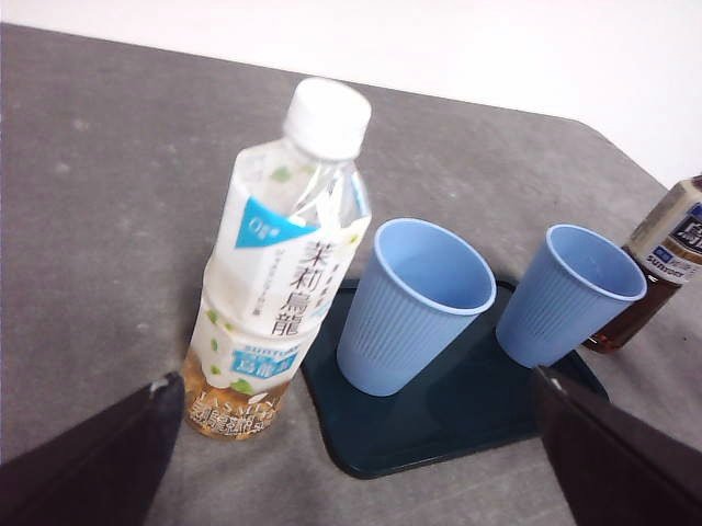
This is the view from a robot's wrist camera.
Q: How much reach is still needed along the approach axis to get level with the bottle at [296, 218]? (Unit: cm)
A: Approximately 8.3 cm.
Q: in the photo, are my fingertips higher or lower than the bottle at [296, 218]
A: Lower.
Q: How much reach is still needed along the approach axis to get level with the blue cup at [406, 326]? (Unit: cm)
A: Approximately 16.1 cm.
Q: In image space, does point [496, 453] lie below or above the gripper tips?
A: Below.
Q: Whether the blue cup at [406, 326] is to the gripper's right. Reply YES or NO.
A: YES.
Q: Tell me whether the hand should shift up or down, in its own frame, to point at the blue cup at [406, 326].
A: Down.
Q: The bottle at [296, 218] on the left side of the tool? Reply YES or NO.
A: YES.
